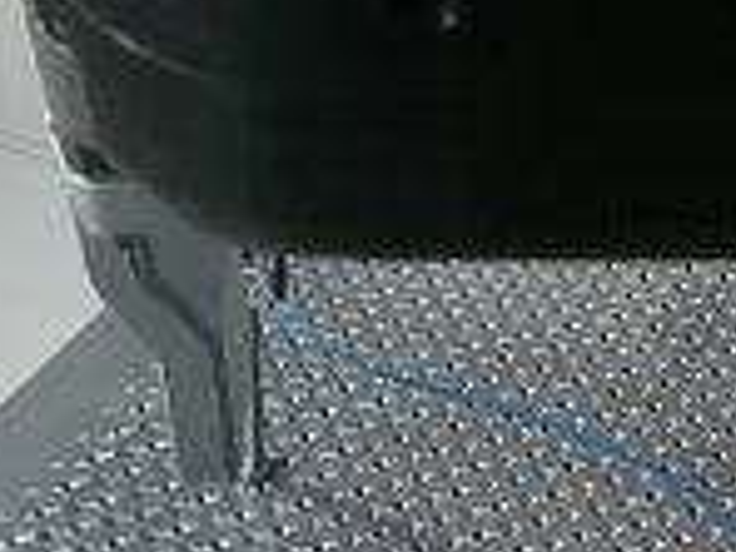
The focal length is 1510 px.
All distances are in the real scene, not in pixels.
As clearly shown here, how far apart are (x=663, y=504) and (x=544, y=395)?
8.8 centimetres

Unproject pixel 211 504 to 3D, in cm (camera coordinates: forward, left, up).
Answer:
(67.9, 7.1, -10.3)

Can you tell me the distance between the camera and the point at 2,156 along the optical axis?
2112mm

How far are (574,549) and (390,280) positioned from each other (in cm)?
20.8

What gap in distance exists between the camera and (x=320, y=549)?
2.157ft

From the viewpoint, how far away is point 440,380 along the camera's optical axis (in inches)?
29.40

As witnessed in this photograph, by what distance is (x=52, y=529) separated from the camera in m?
0.664

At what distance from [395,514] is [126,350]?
0.576ft

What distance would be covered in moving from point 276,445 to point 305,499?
0.039 metres

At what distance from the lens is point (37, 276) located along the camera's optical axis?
1.899 metres

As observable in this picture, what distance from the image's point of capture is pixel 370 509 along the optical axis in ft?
2.222

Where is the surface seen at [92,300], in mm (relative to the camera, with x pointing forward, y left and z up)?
(1868, 340, -31)

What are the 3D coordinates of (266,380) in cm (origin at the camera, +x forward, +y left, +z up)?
(74.6, 5.0, -5.2)

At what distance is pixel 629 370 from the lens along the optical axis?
753 mm

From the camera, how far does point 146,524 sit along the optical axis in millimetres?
669

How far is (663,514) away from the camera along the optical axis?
67.4 cm

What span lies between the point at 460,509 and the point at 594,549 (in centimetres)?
6.3
